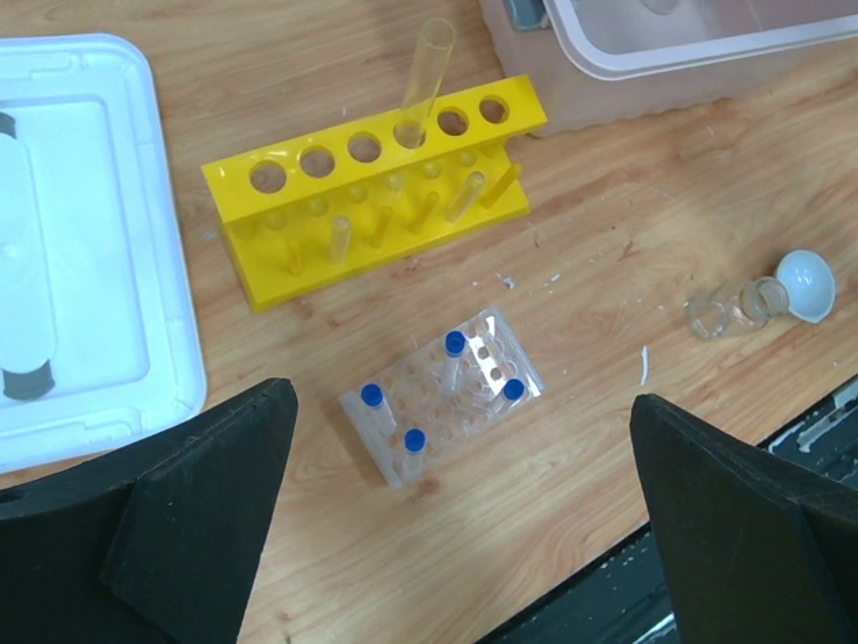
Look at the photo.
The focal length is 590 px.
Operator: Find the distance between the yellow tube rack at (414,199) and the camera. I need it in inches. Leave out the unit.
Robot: 18.0
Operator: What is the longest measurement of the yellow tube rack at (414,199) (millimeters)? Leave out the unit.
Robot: 227
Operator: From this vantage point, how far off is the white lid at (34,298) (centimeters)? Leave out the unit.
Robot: 39.2
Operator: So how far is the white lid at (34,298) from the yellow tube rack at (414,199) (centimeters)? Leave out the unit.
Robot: 27.2
